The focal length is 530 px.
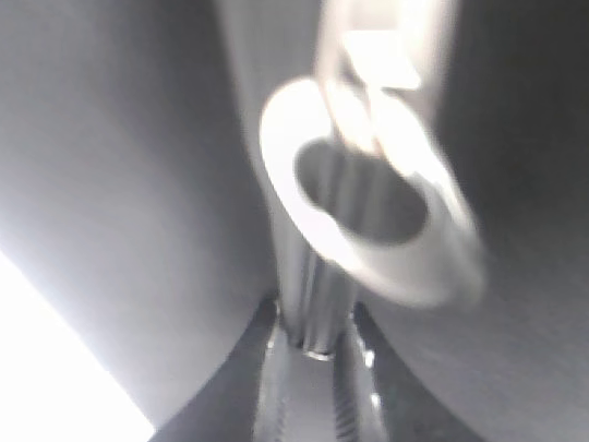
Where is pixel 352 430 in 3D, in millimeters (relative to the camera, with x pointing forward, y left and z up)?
(92, -10, -35)

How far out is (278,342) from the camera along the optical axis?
0.098 metres

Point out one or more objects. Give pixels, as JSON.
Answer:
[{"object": "zipper", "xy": [324, 318]}]

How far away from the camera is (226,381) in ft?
0.280

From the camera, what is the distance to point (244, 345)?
3.79 inches

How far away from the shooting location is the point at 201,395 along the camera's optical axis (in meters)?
0.082

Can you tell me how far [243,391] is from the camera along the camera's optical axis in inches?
3.26

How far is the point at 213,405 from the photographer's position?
7.9 centimetres

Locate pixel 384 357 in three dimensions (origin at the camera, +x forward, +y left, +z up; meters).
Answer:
(0.093, -0.015, -0.023)

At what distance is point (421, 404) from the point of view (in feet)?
0.261

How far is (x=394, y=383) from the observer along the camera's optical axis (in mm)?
85
